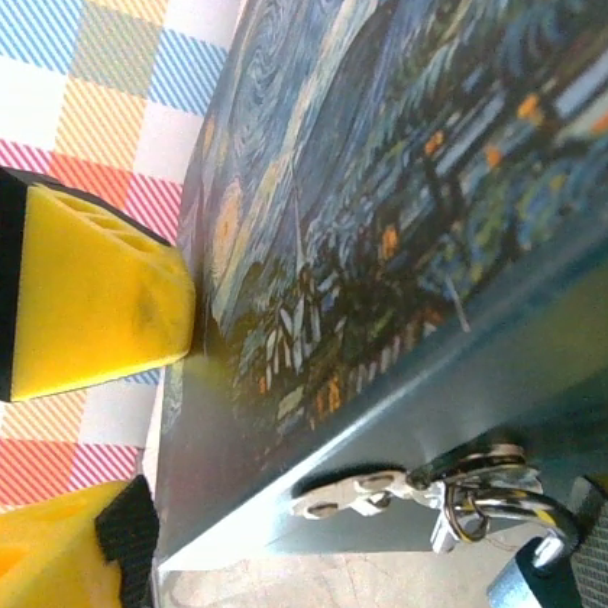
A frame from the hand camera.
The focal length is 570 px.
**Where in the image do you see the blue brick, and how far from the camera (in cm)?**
No blue brick in view, so I can't say.

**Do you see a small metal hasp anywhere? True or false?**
True.

